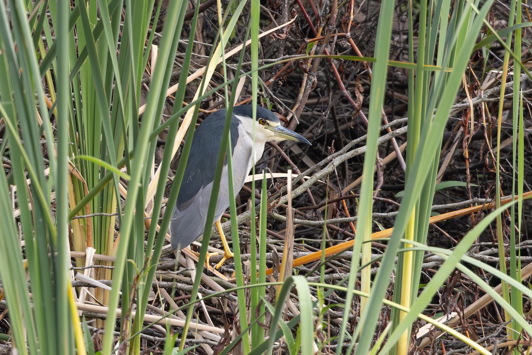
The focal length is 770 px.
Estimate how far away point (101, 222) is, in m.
1.120
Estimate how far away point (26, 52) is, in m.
0.788
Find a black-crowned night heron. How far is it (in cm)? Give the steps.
Position in the image: (205, 168)
Endpoints: (172, 245), (261, 108)
Size in the image = √((261 − 172)² + (245 − 108)²) = 163 px
Actual size ≈ 33.0 cm
Depth = focal length × actual size ÷ size in the image = 770 × 33.0 ÷ 163 = 155.9 cm
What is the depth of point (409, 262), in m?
0.885
